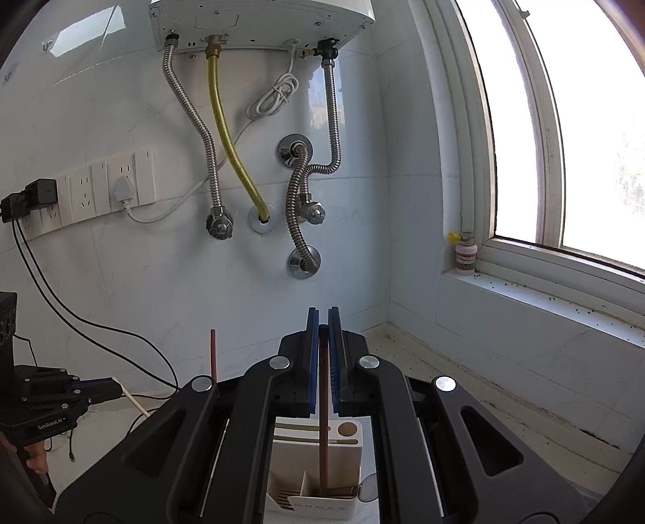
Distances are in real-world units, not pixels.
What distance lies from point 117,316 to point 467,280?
0.644 meters

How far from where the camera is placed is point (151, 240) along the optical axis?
0.339 meters

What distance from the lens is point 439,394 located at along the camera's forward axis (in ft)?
0.199

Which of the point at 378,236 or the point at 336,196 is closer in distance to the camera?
the point at 336,196

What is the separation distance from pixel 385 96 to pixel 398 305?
49.3 centimetres

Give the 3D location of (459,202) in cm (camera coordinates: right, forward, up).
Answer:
(27.1, 42.4, 10.2)

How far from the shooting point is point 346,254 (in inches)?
20.17

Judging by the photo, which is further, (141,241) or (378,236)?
(378,236)

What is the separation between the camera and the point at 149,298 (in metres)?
0.354

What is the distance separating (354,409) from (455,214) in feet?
1.495

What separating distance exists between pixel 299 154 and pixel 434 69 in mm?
326

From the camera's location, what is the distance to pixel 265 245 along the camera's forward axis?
432 mm

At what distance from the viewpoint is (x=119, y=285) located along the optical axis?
323 millimetres

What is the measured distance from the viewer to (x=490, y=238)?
401mm

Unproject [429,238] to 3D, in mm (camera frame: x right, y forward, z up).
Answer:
(214, 453, 32)

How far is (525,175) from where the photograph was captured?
320mm

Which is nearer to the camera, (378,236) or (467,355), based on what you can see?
(467,355)

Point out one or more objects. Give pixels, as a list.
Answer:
- dark stick (323, 443)
- dark chopstick (323, 464)
- utensil holder (315, 500)
